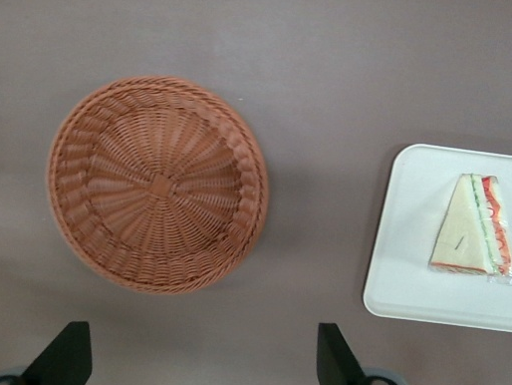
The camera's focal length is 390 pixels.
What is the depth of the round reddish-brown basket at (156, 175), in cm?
51.3
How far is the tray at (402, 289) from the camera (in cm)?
60.0
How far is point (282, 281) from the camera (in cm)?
59.3
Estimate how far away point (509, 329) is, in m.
0.598
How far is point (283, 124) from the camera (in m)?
0.532
